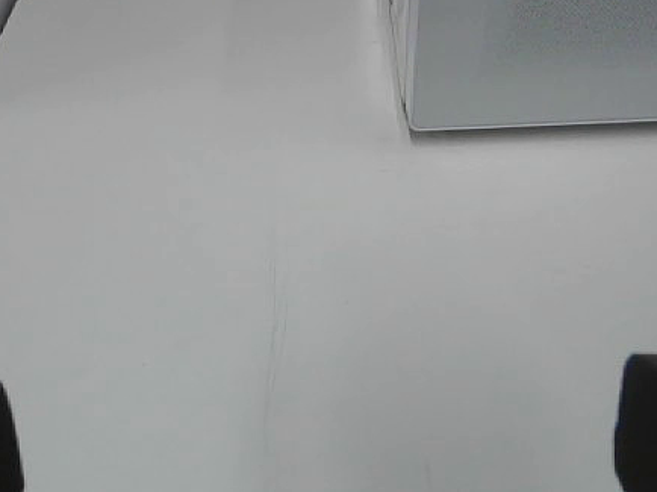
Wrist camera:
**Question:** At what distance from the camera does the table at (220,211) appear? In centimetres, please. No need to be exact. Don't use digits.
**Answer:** Fifty-one centimetres

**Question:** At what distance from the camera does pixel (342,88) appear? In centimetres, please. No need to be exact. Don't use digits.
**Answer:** Fifty-nine centimetres

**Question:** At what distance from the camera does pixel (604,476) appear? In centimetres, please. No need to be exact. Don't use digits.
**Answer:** Thirty-seven centimetres

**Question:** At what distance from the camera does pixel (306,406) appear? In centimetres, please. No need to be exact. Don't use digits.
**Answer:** Forty-one centimetres

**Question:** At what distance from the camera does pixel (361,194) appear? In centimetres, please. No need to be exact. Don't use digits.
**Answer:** Fifty-one centimetres

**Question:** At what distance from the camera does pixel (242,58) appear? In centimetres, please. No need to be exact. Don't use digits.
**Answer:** Sixty-three centimetres

